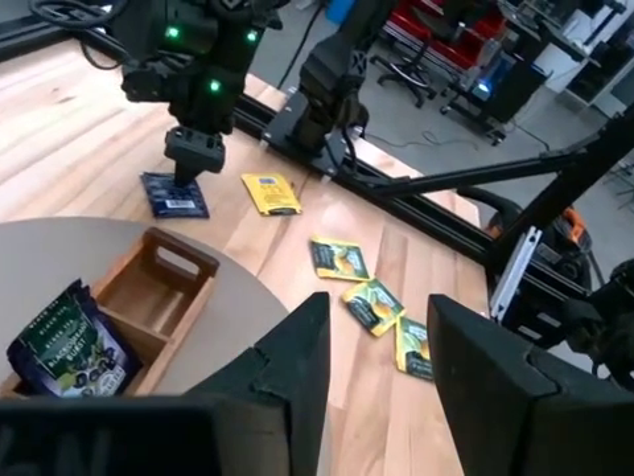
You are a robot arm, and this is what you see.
Estimate the camera's range to the spot at pixel (625, 52). (in cm) No need to be exact. Answer: I'd say 436 centimeters.
Estimate the camera's range to the spot at pixel (456, 403). (in cm) No need to be exact. Answer: I'd say 8 centimeters.
Estimate the camera's range to the spot at pixel (0, 295). (in cm) No need to be exact. Answer: I'd say 35 centimeters.
Estimate the camera's range to the spot at pixel (435, 165). (in cm) No need to be exact. Answer: I'd say 303 centimeters.
Estimate the camera's range to the spot at pixel (478, 229). (in cm) No need to be exact. Answer: I'd say 75 centimeters.
Estimate the camera's range to the spot at pixel (99, 389). (in cm) No need to be exact. Answer: I'd say 30 centimeters.
In the actual world, the spot at pixel (0, 295) is how far from the spot at pixel (99, 389)? (in cm) No need to be exact. Answer: Looks like 13 centimeters.
How far away from the viewer does the spot at pixel (337, 440) sit? (in cm) No need to be exact. Answer: Somewhere near 39 centimeters.
